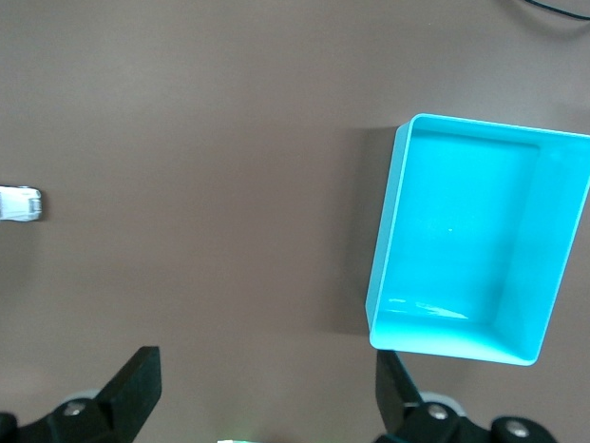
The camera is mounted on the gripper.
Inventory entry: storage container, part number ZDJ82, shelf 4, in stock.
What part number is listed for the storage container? ZDJ82
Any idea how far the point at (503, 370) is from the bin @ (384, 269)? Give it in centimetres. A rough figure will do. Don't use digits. Thirty-four centimetres
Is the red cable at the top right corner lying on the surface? The cable at the top right is black, not red.
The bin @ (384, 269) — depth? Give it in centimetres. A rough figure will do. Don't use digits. Forty-nine centimetres
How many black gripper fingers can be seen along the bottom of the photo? There are two black gripper fingers.
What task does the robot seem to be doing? It may be picking up small objects to put in the container, but the photo doesn't make the task certain.
